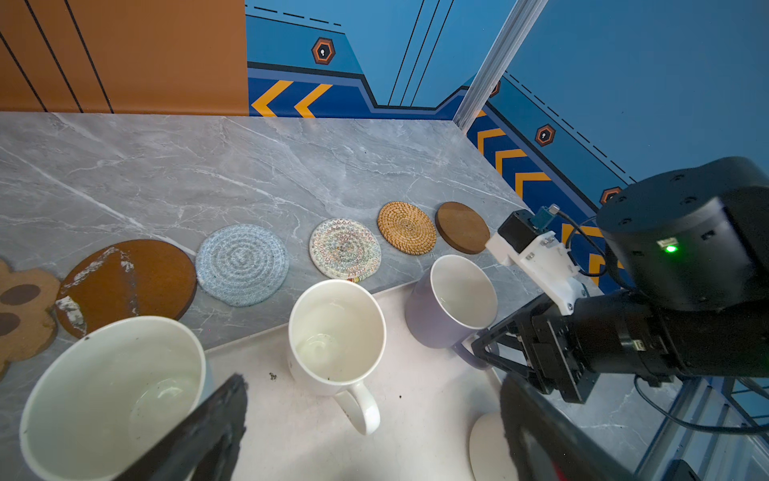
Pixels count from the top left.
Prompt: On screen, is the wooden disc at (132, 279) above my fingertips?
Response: yes

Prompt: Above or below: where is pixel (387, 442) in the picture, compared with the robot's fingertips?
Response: below

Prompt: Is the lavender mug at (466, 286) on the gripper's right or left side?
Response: right

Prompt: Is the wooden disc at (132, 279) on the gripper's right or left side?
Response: left

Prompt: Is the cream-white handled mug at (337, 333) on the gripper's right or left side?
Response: left

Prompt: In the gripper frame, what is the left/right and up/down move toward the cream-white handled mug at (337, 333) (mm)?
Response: 38 left, 135 down

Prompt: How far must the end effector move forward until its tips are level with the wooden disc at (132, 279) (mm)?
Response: 172

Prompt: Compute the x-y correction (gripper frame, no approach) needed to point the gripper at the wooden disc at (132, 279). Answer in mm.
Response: 248 left, 75 down

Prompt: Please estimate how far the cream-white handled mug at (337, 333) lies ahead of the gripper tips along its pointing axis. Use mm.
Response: 161

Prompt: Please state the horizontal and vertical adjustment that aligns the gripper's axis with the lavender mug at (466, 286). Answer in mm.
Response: 123 right, 125 down

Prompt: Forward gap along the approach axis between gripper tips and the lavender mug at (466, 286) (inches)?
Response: 8.8

